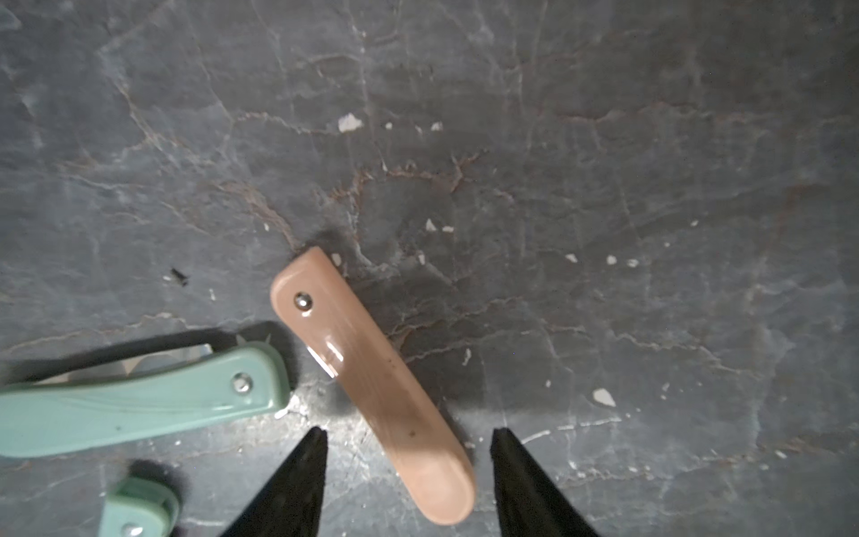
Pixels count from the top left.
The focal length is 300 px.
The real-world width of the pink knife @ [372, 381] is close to 2.1 cm.
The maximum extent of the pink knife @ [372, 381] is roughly 10.2 cm.
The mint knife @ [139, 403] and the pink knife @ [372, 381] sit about 7.2 cm from each other.
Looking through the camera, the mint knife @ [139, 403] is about 9.3 cm away.
